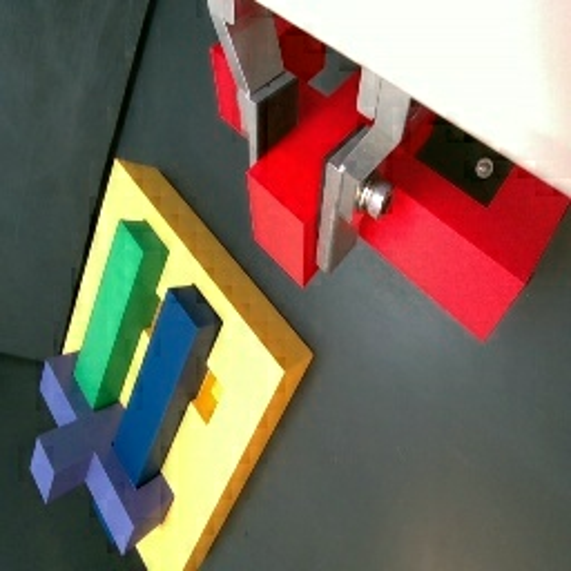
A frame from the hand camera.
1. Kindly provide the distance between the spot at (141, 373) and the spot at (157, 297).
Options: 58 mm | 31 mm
58 mm
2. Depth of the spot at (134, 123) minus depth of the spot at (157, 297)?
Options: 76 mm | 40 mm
76 mm
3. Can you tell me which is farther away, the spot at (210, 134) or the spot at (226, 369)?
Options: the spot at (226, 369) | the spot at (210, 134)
the spot at (210, 134)
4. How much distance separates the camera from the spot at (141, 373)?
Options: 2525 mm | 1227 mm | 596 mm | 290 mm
290 mm
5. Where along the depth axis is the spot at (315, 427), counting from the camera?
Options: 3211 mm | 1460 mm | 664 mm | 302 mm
302 mm
